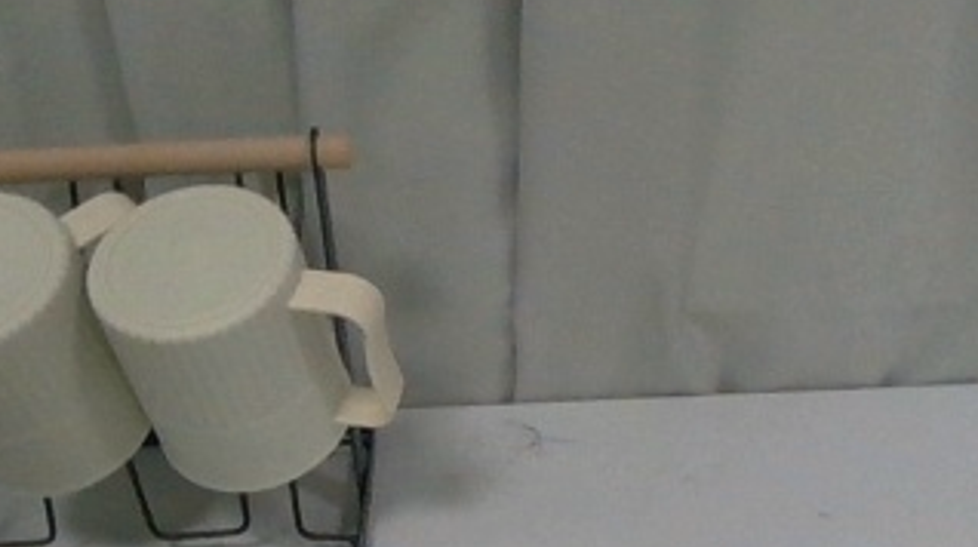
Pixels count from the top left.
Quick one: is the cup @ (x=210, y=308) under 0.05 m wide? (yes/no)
No.

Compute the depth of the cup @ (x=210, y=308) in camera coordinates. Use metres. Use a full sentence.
From the viewpoint of this photo, the cup @ (x=210, y=308) is 0.417 m away.

